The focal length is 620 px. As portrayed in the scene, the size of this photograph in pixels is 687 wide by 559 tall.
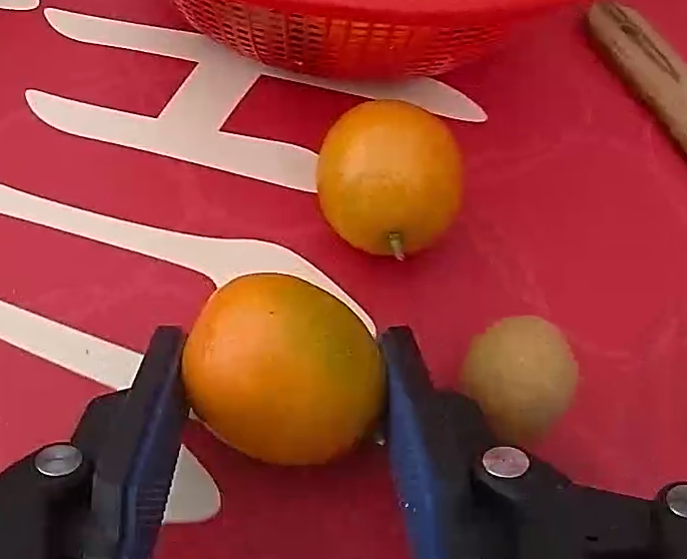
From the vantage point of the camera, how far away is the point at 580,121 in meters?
0.18

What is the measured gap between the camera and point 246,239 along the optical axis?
0.483 ft

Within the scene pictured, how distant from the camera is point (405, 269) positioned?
14.8 centimetres

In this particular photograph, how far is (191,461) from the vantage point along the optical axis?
121 mm

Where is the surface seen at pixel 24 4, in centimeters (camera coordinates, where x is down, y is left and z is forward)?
(-9.5, 11.3, 18.3)

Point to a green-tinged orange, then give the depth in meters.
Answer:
(283, 370), 0.100 meters

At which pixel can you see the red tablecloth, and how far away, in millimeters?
(629, 262), 156 millimeters

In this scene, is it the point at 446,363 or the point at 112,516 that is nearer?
the point at 112,516

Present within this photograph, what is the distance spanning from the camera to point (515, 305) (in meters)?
0.15

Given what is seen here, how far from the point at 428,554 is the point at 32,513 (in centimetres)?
5.1

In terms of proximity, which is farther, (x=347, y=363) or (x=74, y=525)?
(x=347, y=363)

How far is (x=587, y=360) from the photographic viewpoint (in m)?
0.14

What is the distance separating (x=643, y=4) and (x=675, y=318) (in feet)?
0.48

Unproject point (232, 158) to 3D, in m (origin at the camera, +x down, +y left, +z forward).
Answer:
(-0.032, 0.029, 0.159)

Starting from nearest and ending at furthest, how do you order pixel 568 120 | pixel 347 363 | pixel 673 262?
pixel 347 363 → pixel 673 262 → pixel 568 120

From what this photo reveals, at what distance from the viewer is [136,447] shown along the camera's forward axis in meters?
0.08

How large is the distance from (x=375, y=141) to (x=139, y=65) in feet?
0.29

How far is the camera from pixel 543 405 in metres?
0.11

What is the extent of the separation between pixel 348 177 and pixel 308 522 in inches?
2.82
